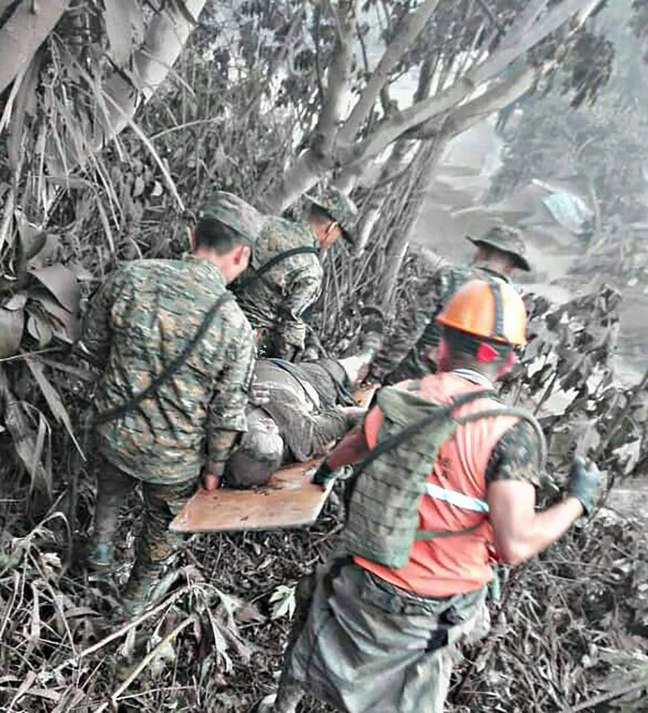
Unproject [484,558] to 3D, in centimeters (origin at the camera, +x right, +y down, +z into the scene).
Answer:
(40, 50, 181)

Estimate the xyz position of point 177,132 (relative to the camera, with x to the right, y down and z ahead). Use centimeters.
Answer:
(-88, -135, 442)

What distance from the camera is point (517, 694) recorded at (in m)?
2.75

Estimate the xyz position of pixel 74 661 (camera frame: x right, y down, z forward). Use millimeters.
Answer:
(-731, 895, 2150)

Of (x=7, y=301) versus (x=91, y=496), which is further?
(x=91, y=496)

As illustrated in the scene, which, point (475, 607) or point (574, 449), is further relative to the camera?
point (574, 449)

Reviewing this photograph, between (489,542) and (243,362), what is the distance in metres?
0.90

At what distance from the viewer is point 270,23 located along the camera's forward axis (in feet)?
18.0

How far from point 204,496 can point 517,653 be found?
4.72 feet

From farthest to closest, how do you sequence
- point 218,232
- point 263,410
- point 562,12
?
point 562,12 → point 263,410 → point 218,232

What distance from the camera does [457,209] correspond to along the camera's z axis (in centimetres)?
1516

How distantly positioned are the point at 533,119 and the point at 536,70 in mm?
14054

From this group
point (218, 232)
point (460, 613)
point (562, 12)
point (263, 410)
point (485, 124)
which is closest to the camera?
point (460, 613)

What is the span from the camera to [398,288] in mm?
5840

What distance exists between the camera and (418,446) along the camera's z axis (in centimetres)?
169

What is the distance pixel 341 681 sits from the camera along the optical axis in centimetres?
194

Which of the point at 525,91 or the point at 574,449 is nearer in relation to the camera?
the point at 574,449

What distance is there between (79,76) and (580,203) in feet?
49.9

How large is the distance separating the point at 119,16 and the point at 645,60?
5363 mm

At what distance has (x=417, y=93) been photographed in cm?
541

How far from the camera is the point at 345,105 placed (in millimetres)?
4070

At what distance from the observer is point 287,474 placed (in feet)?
8.61

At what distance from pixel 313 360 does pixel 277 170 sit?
1.87 m
